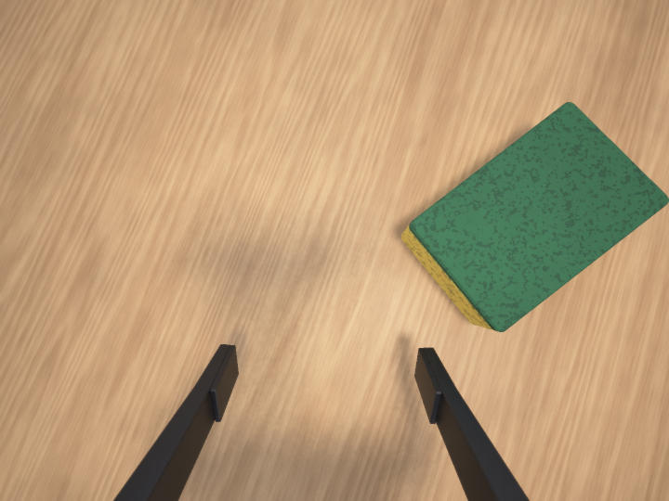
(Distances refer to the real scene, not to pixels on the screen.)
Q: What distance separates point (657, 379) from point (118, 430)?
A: Approx. 30.4 centimeters.
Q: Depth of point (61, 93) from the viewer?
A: Approx. 22.0 centimeters.
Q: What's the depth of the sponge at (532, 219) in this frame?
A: Approx. 14.8 centimeters.
